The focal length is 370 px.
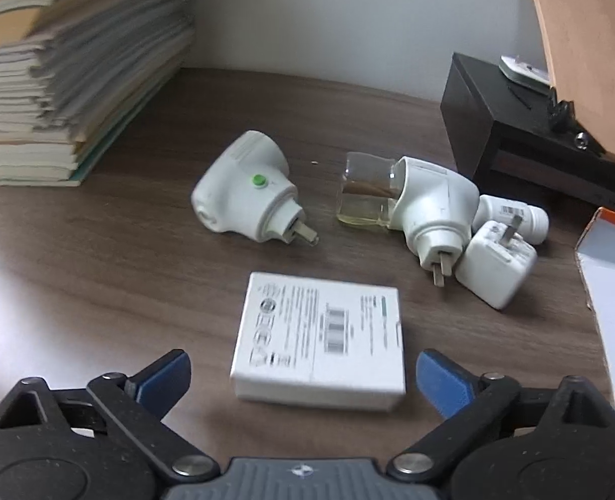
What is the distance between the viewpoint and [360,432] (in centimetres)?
15.7

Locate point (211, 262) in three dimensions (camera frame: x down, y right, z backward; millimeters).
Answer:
(7, -57, -219)

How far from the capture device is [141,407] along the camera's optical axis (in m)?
0.077

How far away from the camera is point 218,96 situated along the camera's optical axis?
37.8cm

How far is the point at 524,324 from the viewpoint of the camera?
206 mm

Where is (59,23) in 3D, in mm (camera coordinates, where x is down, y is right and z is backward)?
(-156, -167, -177)

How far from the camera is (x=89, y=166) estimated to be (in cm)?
27.1

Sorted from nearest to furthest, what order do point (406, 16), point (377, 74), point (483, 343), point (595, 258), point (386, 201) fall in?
point (483, 343) → point (386, 201) → point (595, 258) → point (406, 16) → point (377, 74)

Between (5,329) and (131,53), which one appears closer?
(5,329)

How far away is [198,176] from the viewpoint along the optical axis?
0.902 ft

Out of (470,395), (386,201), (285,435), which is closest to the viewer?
(470,395)

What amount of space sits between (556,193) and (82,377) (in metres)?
0.419

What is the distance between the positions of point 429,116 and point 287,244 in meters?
0.262

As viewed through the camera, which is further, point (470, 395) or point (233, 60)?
point (233, 60)

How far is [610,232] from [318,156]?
0.844 ft

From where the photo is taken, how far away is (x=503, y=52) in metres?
0.365

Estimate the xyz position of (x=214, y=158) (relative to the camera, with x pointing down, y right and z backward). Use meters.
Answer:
(-0.075, -0.076, -0.293)

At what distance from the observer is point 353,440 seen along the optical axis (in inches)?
6.07

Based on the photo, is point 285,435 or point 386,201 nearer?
point 285,435

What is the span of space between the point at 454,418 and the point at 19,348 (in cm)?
21.9

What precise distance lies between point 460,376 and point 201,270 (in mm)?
158

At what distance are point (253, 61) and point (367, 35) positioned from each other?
0.150 meters

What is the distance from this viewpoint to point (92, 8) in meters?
0.205
